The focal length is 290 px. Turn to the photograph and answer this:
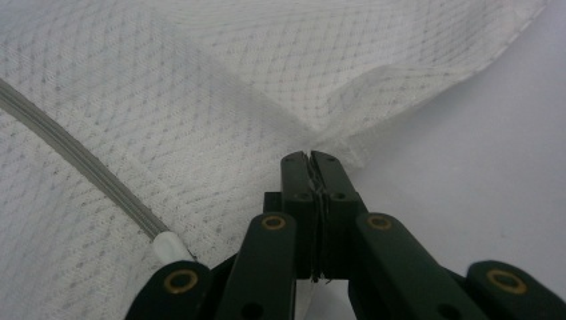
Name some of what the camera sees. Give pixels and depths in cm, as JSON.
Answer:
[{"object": "zipper", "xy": [80, 167], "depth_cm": 13.3}]

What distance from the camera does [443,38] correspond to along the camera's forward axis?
17.1cm

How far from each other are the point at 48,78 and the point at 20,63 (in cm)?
1.5

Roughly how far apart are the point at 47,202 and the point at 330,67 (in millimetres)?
157

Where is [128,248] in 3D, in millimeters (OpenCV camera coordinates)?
(-62, 36, 116)

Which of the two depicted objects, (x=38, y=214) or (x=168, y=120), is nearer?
(x=38, y=214)

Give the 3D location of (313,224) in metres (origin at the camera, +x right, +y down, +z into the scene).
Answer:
(0.008, 0.018, 0.080)

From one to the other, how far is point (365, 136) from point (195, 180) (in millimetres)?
85

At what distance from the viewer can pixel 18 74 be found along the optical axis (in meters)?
0.150

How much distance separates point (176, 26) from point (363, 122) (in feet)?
0.393

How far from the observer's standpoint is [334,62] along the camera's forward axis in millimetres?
172

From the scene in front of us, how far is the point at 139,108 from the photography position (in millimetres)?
158

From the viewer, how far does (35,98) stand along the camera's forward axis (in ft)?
0.485

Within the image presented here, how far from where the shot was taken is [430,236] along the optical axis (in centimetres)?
13.0

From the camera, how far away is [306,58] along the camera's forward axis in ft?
0.562

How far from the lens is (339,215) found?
7.8 centimetres

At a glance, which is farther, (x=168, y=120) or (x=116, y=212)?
(x=168, y=120)
